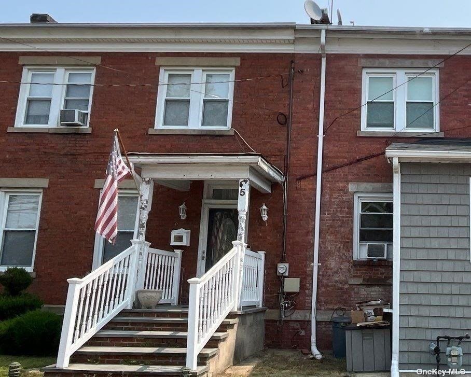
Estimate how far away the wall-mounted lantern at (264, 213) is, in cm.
1094.5
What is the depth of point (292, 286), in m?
10.664
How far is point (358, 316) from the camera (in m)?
9.148
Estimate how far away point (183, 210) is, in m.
11.176
